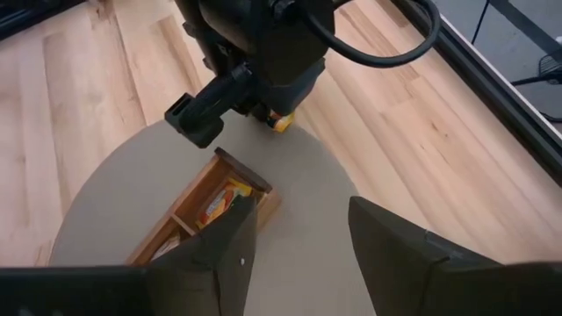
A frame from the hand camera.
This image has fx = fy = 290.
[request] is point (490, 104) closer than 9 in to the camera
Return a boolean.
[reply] False
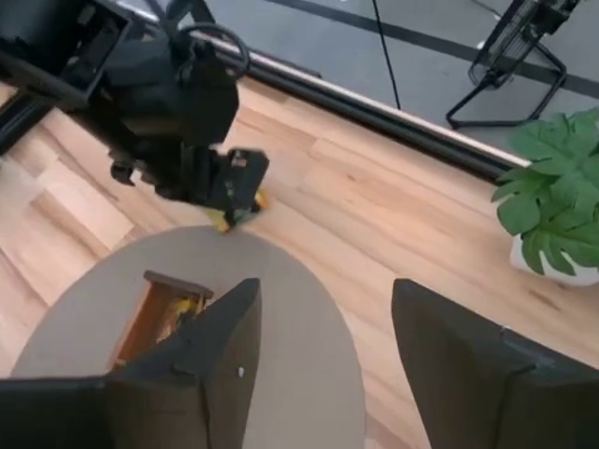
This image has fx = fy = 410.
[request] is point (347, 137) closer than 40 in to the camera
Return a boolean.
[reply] True
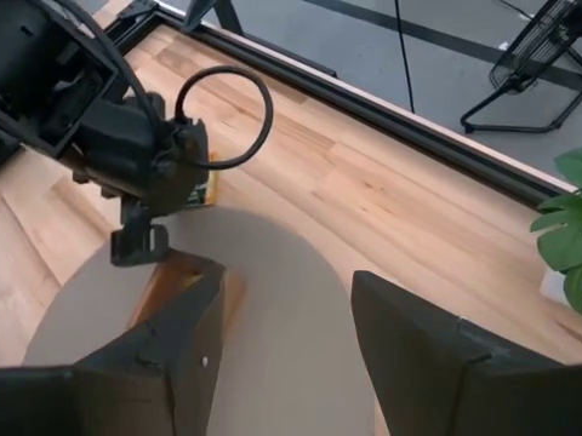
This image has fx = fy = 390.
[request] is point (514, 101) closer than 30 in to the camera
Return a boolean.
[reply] False
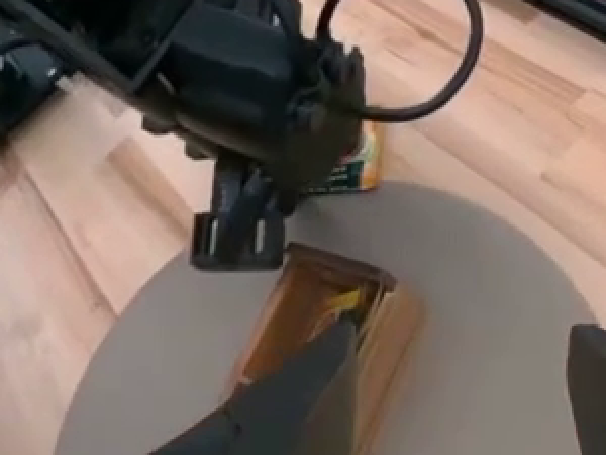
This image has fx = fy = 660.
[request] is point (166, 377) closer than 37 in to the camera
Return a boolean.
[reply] True
